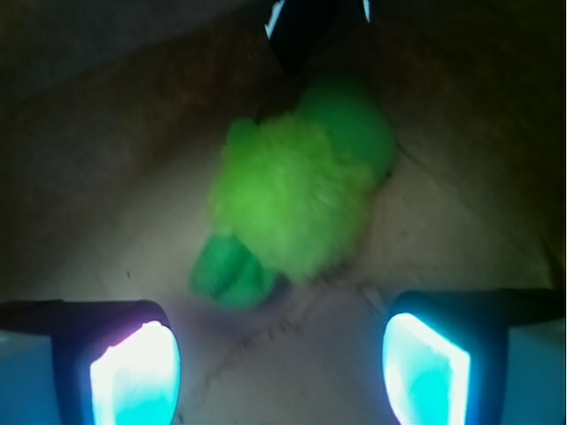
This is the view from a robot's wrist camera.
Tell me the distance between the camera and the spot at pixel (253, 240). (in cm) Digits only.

6.9

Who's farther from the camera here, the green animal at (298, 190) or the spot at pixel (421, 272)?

spot at pixel (421, 272)

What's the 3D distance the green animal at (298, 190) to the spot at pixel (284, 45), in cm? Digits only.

7.1

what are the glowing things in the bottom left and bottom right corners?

probably the gripper's fingers, lit up

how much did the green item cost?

can't tell from the photo

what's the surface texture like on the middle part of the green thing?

It looks fuzzy, like shaggy plush.

